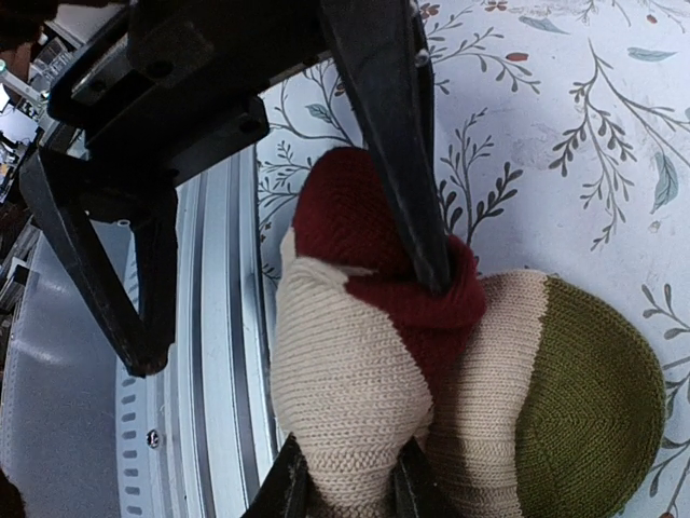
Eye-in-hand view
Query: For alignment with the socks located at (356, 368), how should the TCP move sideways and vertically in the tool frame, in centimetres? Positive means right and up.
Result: 0.1, 3.3
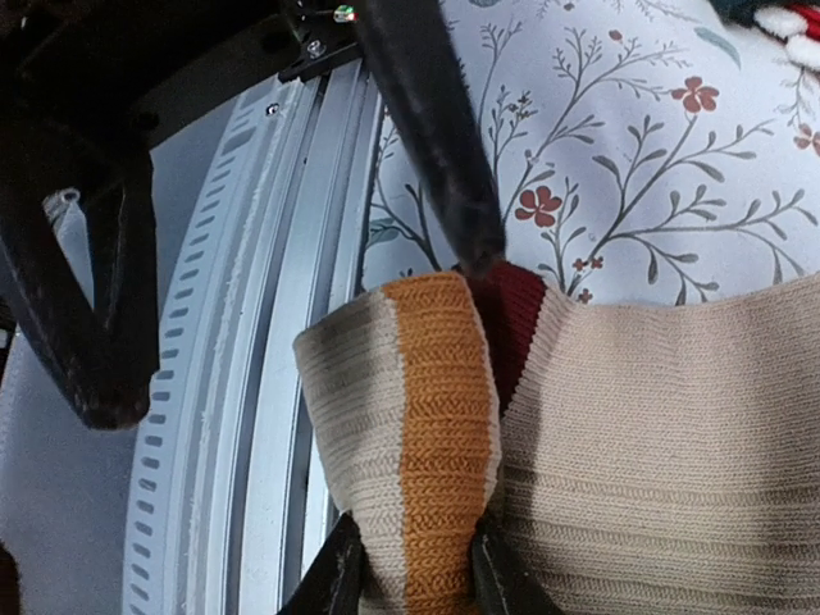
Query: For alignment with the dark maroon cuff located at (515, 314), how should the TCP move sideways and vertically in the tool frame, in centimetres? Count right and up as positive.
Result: 2.5, 3.9
